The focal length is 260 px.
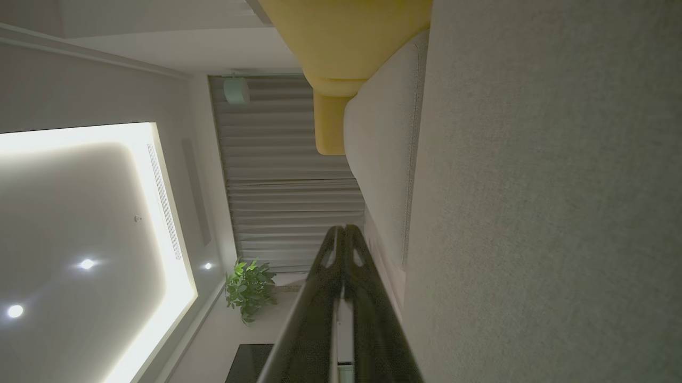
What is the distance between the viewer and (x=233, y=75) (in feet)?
10.147

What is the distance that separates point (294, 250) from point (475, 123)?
4192 millimetres

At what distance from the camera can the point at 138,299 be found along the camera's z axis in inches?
109.97

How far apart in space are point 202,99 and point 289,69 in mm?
1259

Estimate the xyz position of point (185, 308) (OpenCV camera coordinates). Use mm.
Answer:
(-1981, 1217, 3287)

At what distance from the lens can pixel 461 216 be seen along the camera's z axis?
0.781 ft

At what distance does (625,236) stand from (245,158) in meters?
4.010

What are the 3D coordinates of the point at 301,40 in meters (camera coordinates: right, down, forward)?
(-0.108, -0.470, 0.706)

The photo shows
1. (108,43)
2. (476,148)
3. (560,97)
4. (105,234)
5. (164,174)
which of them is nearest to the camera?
(560,97)

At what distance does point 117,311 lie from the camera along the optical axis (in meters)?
2.502

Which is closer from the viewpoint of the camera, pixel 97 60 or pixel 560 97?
pixel 560 97

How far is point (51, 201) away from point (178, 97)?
1869 mm

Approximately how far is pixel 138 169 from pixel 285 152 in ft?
5.675

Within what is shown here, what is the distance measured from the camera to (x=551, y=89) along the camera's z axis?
14.1 centimetres

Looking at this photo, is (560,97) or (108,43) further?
(108,43)

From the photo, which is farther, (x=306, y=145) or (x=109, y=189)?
(x=306, y=145)

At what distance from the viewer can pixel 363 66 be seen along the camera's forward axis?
1.026 meters

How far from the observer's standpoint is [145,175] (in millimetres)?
2869

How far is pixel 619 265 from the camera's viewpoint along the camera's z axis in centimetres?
11.0

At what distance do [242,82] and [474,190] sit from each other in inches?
130.56

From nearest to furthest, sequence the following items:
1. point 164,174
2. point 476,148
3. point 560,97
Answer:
1. point 560,97
2. point 476,148
3. point 164,174

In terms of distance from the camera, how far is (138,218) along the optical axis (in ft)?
9.182

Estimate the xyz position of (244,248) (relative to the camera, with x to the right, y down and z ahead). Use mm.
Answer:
(-1565, 580, 4243)
